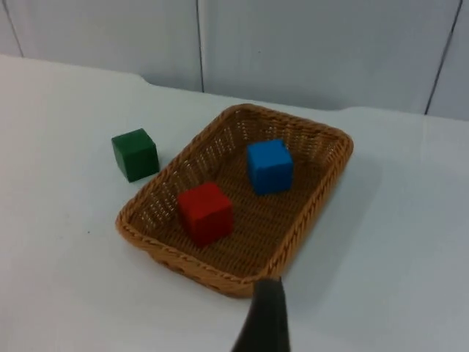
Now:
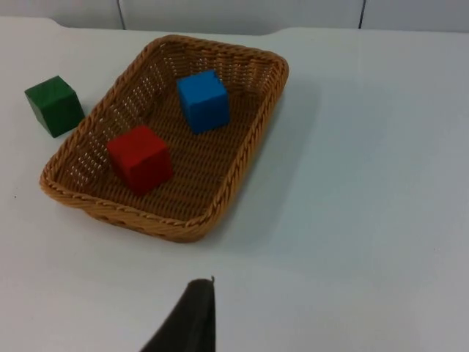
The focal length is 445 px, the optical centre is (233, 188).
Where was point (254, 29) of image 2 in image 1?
[322, 104]
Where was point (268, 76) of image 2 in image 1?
[332, 150]
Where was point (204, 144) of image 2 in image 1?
[265, 206]
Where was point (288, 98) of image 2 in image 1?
[349, 172]
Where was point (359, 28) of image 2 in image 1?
[425, 114]
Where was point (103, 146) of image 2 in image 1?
[173, 196]
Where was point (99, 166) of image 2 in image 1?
[167, 214]
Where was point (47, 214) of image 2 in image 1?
[114, 252]
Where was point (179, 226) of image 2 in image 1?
[235, 282]
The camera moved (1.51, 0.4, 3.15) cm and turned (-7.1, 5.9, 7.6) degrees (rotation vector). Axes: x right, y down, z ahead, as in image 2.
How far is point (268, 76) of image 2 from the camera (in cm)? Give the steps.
In image 1: (332, 150)
Lens distortion: small
With the camera's turn undone = (332, 150) rotated by (7.1, -5.9, -7.6) degrees = (277, 85)
Shift in x = 277 - 268 = 9 px, too small to triangulate
Depth by eye ≈ 57.5 cm
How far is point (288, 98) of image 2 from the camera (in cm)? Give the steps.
In image 1: (349, 172)
Lens distortion: small
With the camera's turn undone = (349, 172) rotated by (7.1, -5.9, -7.6) degrees = (296, 105)
Shift in x = 296 - 288 = 8 px, too small to triangulate
Depth by eye ≈ 61.6 cm
